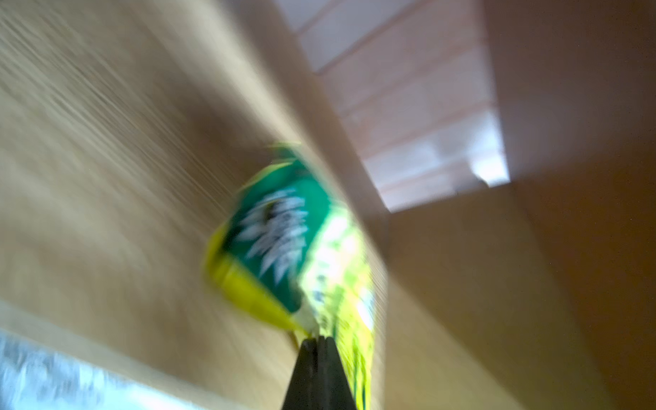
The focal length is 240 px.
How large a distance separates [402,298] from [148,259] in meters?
0.239

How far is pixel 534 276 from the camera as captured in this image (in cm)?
21.1

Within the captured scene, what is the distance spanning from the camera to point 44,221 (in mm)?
68

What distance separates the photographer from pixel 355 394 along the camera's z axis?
128mm

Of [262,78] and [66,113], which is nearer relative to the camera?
[66,113]

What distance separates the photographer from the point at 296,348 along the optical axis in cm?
13.8

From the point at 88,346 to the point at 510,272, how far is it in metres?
0.283

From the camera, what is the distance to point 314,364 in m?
0.073

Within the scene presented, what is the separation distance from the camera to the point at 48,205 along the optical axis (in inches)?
2.73

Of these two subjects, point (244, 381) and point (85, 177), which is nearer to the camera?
point (85, 177)

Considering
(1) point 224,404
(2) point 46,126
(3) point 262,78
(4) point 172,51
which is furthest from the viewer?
(3) point 262,78

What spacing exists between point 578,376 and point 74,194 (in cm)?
28.7

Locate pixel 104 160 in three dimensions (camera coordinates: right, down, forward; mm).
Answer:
(-81, -15, 84)

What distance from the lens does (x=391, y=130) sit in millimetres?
374

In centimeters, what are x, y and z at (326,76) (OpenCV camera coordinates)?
(-0.3, -17.5, 35.3)

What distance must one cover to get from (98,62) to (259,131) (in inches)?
3.23

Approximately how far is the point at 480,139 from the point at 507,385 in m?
0.284

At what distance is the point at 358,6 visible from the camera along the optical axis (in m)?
0.300

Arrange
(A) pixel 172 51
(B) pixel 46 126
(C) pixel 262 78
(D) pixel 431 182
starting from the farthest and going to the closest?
(D) pixel 431 182 > (C) pixel 262 78 > (A) pixel 172 51 > (B) pixel 46 126

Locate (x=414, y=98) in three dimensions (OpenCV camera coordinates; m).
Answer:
(0.120, -0.138, 0.341)

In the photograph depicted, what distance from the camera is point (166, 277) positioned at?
3.57 inches

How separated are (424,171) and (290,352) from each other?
13.56 inches

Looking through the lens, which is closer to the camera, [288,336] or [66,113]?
[66,113]
